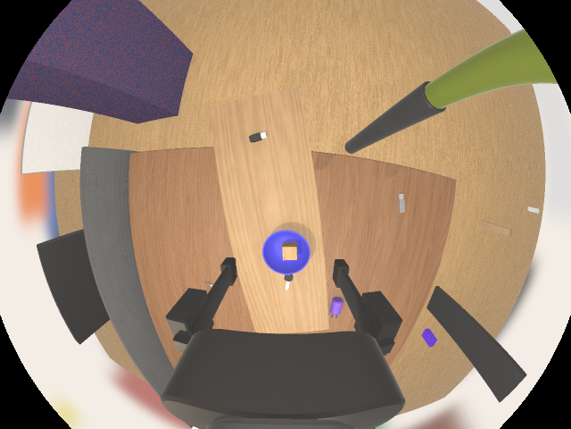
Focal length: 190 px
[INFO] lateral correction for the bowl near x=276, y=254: left: 0.02 metres
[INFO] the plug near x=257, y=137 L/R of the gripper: left
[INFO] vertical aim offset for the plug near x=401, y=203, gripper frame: up: 0.04 metres
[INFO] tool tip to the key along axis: 0.23 metres
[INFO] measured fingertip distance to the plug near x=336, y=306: 0.31 metres
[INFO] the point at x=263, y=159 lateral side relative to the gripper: left
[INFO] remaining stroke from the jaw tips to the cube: 0.20 metres
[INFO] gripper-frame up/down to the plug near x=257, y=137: up: 0.18 metres
